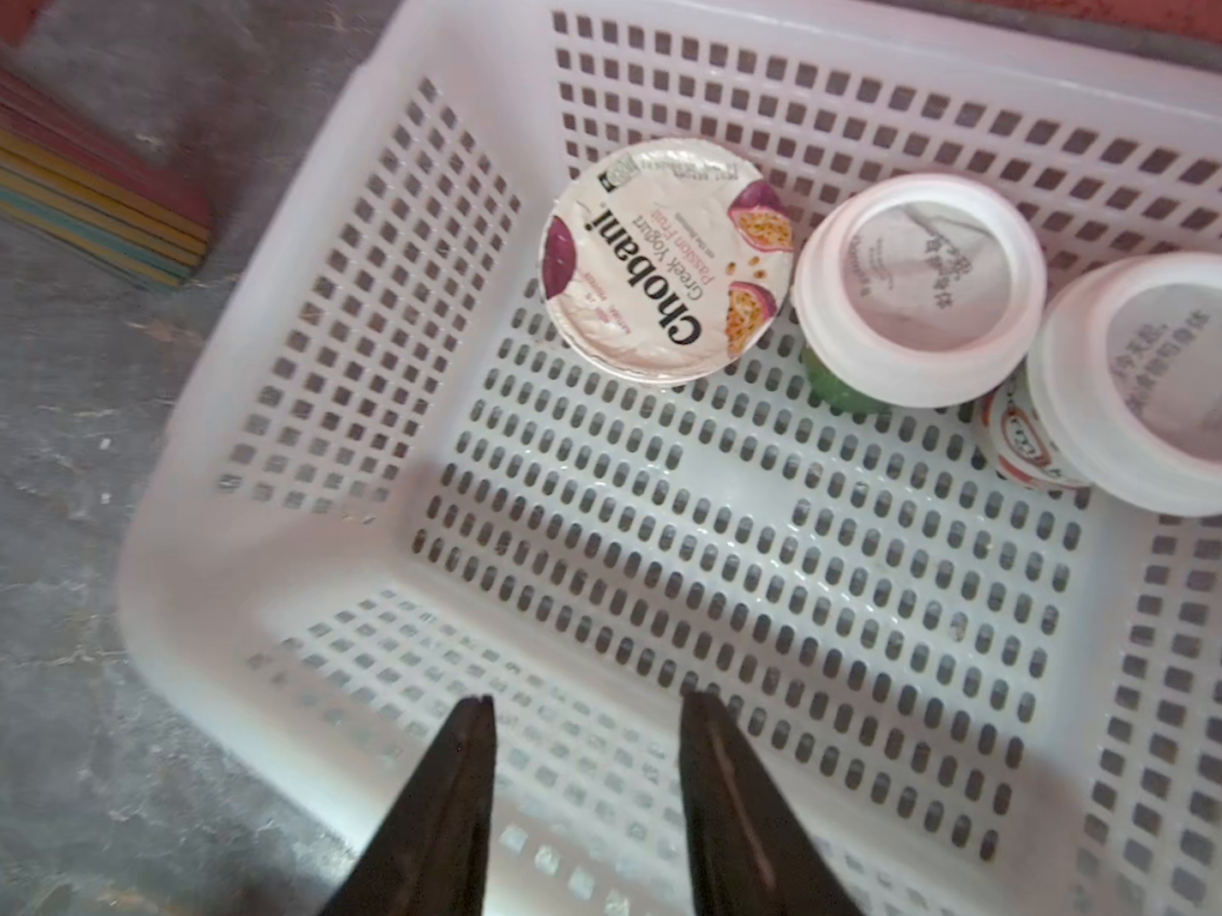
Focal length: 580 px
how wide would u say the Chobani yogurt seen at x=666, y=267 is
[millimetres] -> Width-wise, the Chobani yogurt seen at x=666, y=267 comes in at 94 millimetres.
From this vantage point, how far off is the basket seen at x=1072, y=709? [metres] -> The distance from the camera to the basket seen at x=1072, y=709 is 0.210 metres.
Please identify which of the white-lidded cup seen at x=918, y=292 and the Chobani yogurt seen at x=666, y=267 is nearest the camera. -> Weighing the white-lidded cup seen at x=918, y=292 against the Chobani yogurt seen at x=666, y=267 for camera distance, the nearer is the white-lidded cup.
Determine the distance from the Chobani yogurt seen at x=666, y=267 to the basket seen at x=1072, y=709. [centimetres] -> The straight-line distance between the Chobani yogurt seen at x=666, y=267 and the basket seen at x=1072, y=709 is 21.2 centimetres.
